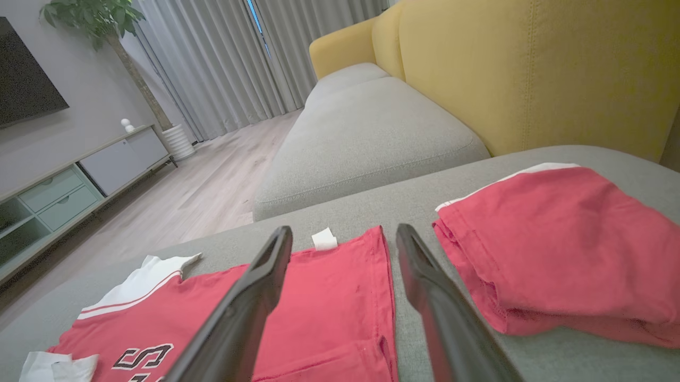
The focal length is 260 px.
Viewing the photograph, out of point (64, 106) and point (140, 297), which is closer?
point (140, 297)

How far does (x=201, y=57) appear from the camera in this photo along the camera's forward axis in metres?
3.190

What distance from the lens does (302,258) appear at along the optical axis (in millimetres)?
300

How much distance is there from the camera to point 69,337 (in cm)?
31.2

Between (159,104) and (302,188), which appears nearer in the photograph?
(302,188)

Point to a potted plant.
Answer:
(95,22)

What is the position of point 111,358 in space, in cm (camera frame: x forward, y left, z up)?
(25.7, 23.5, -15.2)

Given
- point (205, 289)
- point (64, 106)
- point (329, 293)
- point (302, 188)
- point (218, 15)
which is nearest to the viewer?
point (329, 293)

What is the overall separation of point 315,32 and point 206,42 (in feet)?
4.370

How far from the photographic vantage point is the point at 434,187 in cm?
36.7

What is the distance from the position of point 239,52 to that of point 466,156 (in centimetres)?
355.1

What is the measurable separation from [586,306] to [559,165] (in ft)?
0.516

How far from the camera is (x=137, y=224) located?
173.2cm

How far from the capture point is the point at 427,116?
67.0 centimetres

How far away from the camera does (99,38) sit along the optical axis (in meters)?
2.480

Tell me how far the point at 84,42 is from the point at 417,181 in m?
3.634

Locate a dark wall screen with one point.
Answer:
(26, 69)

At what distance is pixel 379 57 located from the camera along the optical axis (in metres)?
2.072

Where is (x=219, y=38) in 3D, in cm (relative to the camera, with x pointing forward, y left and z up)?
(308.6, 146.3, 209.2)
